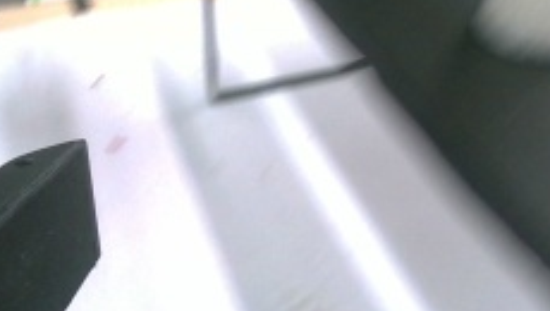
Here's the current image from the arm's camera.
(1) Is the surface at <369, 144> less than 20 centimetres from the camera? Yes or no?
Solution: No
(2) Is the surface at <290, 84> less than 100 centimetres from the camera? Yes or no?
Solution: Yes
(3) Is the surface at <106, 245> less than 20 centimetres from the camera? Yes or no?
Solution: No
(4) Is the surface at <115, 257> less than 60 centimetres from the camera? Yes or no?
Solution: Yes
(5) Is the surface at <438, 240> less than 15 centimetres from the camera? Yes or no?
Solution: No
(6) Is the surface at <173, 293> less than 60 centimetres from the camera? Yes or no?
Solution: Yes
